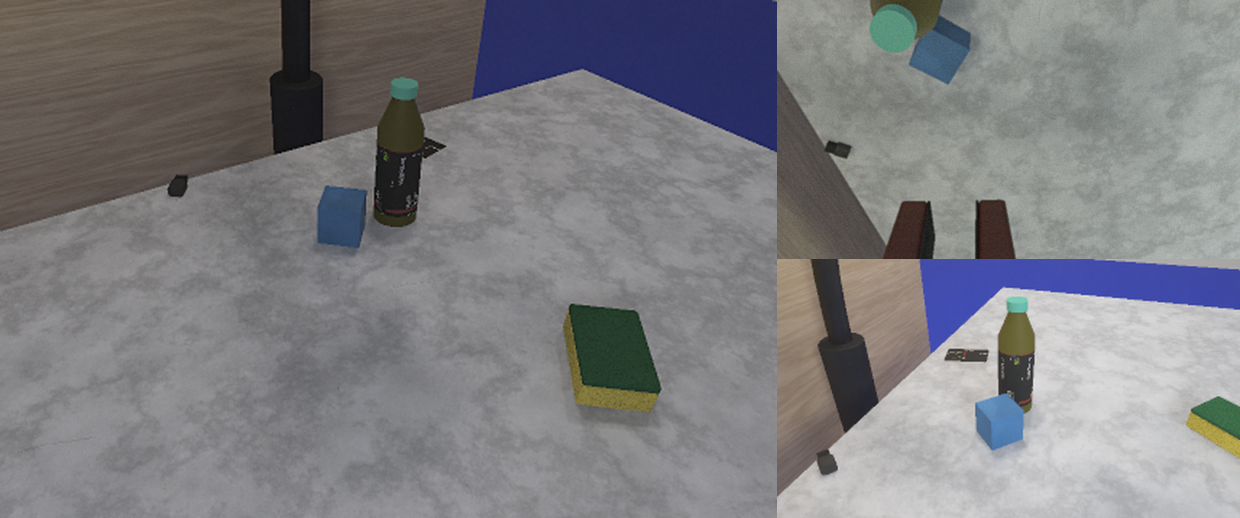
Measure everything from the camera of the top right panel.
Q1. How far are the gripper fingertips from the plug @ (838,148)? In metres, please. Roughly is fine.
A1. About 0.44 m.

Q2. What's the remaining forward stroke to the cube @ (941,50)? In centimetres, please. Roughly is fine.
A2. About 28 cm.

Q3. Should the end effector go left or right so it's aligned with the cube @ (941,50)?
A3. Left.

